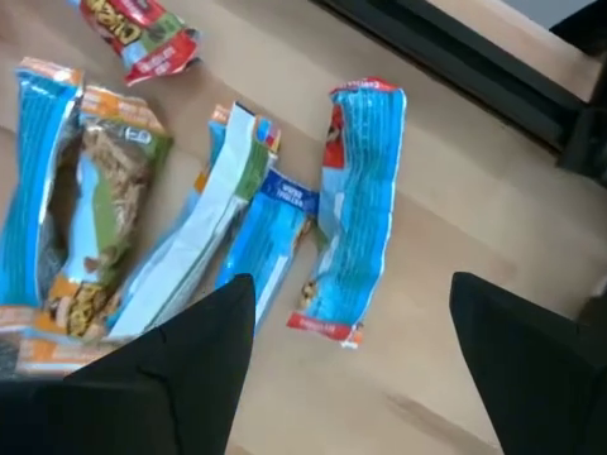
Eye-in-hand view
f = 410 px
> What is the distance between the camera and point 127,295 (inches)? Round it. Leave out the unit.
8
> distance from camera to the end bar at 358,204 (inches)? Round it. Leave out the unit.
7
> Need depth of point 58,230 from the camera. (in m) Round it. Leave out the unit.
0.20
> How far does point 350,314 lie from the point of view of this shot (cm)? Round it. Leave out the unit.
19
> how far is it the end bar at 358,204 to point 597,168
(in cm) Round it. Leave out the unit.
10
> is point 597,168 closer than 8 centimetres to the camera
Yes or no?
no
